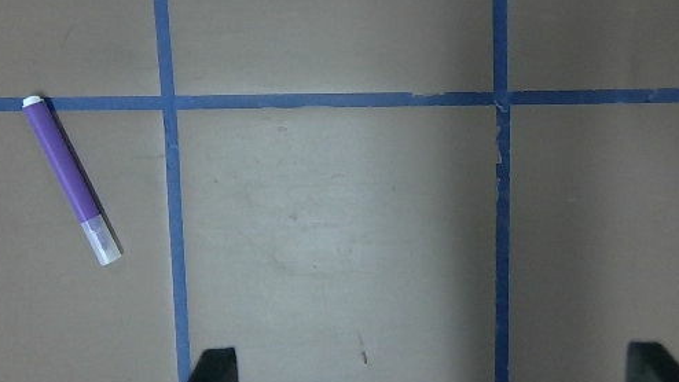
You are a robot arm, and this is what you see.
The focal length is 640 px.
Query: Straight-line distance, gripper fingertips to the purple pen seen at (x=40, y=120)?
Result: 402 mm
